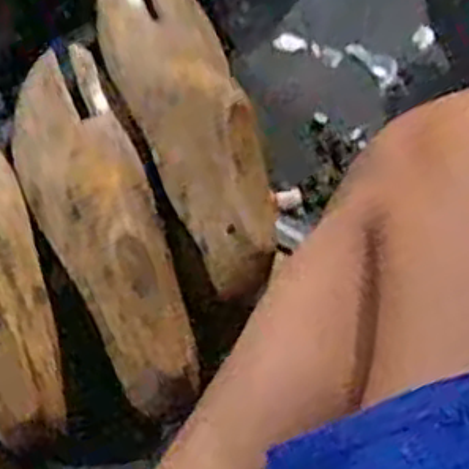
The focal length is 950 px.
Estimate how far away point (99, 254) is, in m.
0.550
